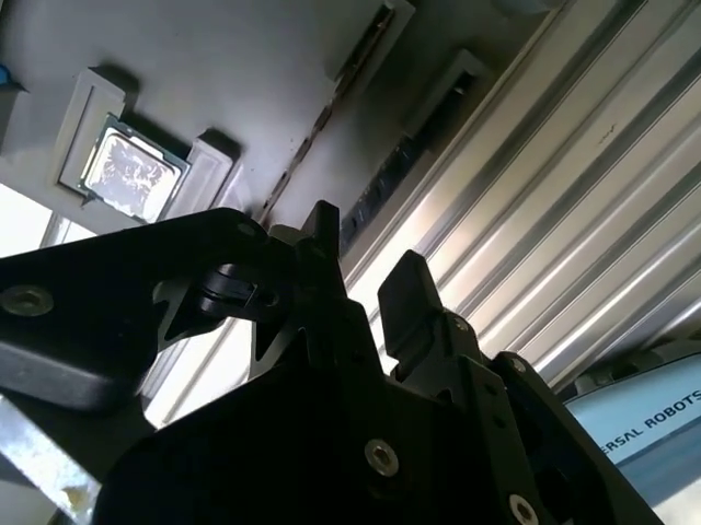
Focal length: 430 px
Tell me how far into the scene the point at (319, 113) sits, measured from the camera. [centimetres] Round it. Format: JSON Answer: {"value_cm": 18}
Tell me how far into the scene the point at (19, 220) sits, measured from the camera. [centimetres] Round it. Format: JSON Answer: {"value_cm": 21}
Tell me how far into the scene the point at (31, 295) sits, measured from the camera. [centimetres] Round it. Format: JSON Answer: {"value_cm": 7}
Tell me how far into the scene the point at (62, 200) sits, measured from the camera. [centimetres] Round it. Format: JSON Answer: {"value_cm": 20}
